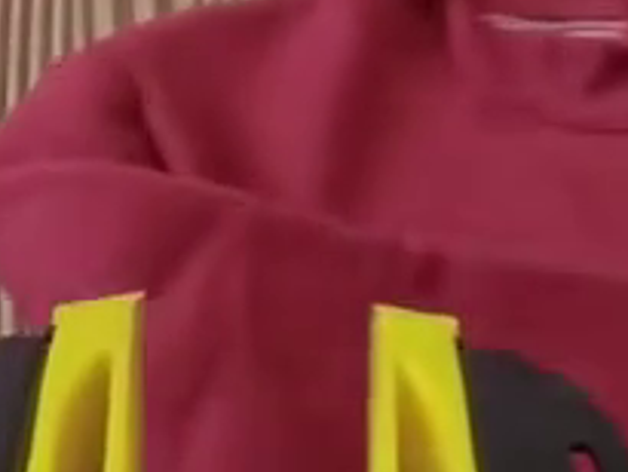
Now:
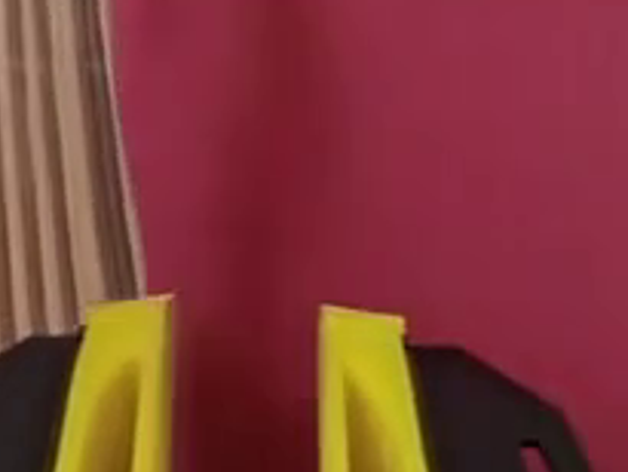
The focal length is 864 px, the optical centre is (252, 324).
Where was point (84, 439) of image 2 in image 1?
moved
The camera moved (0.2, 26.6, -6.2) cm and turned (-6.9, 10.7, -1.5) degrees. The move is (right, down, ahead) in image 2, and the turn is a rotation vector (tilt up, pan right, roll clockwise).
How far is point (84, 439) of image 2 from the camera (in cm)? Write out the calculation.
Match in image 1: it moved, so can't triangulate
Depth by eye ≈ 9.8 cm
